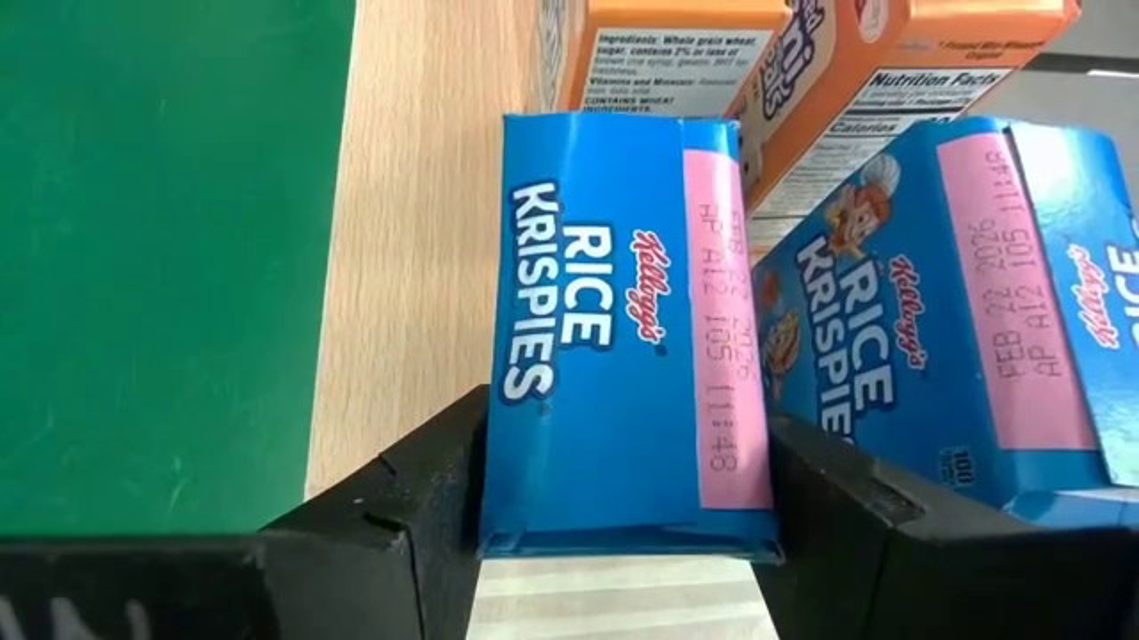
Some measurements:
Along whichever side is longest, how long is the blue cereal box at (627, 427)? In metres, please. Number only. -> 0.068
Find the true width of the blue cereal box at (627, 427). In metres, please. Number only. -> 0.039
